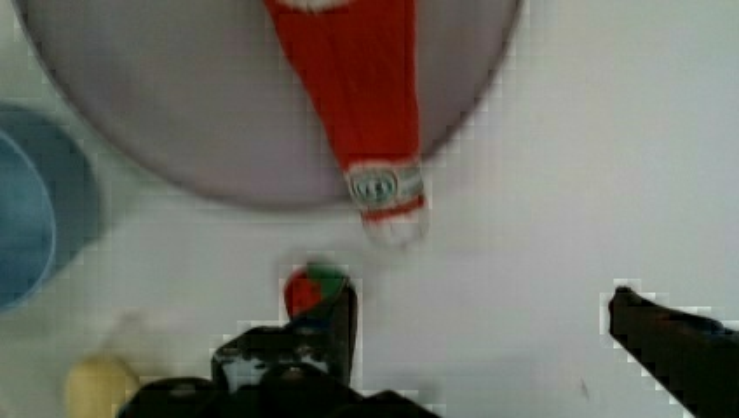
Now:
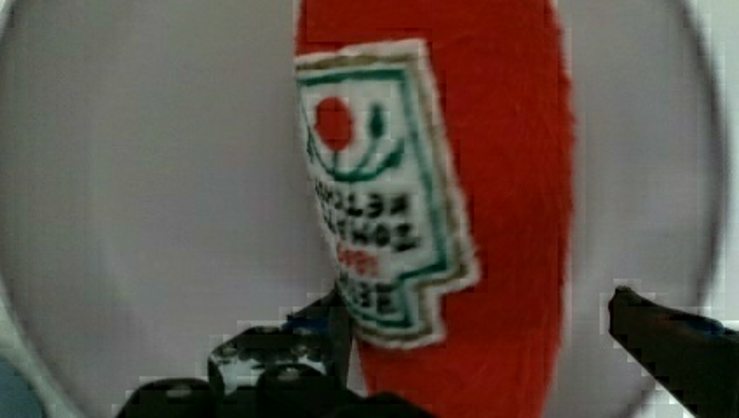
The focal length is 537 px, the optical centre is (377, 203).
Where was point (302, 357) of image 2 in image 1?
on the gripper
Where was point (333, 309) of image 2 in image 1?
on the gripper
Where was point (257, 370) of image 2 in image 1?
on the gripper
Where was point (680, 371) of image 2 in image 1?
on the gripper
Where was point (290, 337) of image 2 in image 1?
on the gripper
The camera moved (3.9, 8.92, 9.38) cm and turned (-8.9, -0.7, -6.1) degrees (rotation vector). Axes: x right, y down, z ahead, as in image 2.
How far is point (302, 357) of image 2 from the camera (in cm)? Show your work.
Match in image 1: it moves with the camera, so can't triangulate
Depth by eye ≈ 11.1 cm
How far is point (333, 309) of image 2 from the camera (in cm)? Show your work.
Match in image 1: it moves with the camera, so can't triangulate
Depth by eye ≈ 14.0 cm
